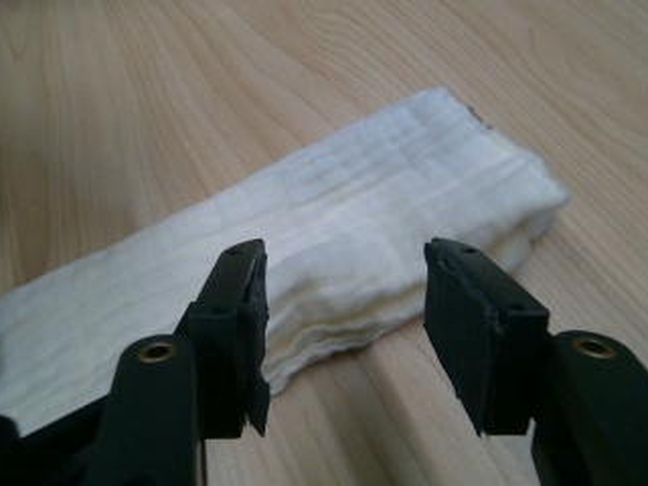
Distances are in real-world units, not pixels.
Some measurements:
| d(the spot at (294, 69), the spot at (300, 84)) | 1 centimeter |
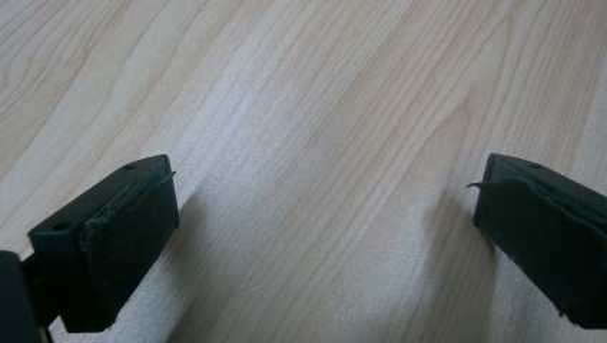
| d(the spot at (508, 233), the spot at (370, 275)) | 4 centimeters |
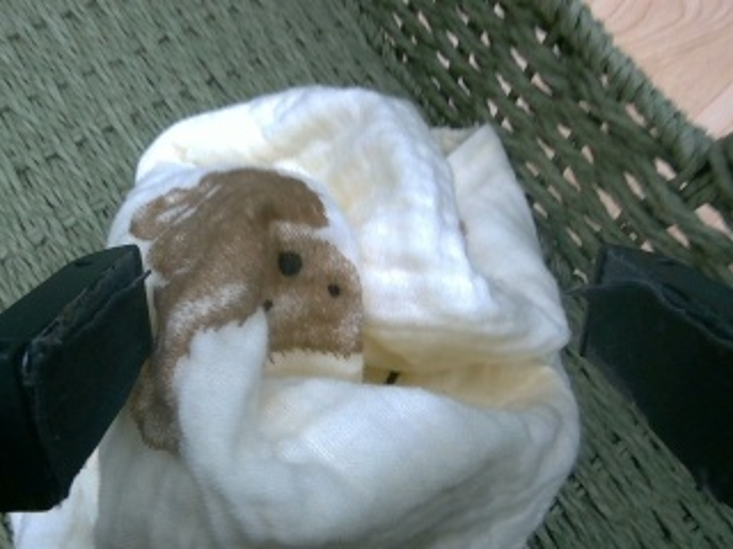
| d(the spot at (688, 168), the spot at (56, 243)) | 17 centimeters |
